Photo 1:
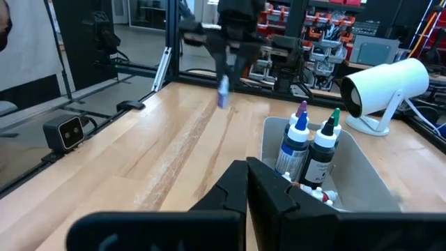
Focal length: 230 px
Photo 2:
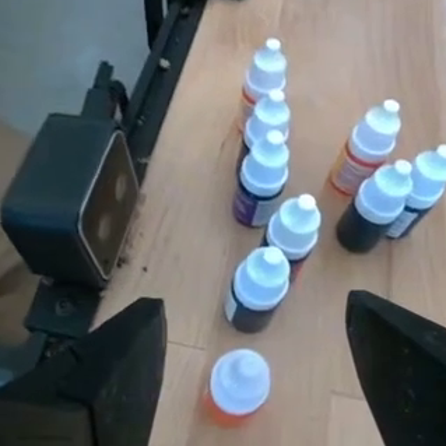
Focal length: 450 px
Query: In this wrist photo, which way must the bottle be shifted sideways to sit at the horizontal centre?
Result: Left
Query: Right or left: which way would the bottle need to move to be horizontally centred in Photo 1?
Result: Left
